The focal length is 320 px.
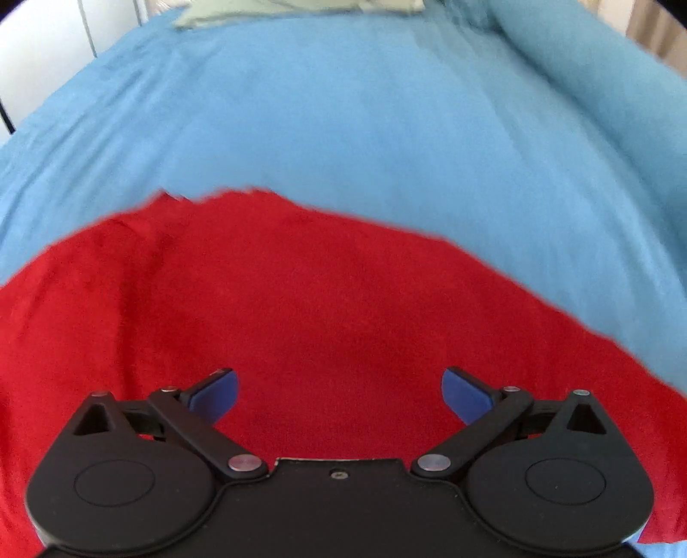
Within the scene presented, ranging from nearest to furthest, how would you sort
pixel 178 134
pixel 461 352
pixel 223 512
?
pixel 223 512
pixel 461 352
pixel 178 134

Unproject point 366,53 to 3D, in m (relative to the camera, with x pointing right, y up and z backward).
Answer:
(0.039, 0.371, -0.380)

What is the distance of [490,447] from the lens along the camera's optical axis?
0.067 meters

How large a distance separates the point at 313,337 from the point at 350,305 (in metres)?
0.025

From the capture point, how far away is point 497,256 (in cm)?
19.4

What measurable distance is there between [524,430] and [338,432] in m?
0.081

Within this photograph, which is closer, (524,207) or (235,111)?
(524,207)

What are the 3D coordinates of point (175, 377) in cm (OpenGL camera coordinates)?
(-8.6, -4.1, -14.7)

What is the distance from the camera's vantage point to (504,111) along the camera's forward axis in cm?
30.2

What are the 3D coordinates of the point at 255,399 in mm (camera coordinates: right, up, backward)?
(-41, -48, -142)

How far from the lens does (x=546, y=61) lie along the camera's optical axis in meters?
0.368

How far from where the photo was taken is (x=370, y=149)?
245mm

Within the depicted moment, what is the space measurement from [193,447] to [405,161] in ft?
0.798

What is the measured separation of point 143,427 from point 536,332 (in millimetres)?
198

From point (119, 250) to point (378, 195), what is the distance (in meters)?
0.189

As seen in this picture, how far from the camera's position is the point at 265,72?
337 mm

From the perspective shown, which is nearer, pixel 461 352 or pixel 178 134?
pixel 461 352

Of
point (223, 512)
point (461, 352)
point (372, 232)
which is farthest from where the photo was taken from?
point (372, 232)

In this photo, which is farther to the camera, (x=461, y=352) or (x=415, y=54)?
(x=415, y=54)

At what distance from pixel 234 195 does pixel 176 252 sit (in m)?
0.058

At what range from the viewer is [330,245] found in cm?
18.3

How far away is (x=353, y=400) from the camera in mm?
142

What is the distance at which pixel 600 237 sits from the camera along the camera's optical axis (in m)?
0.208
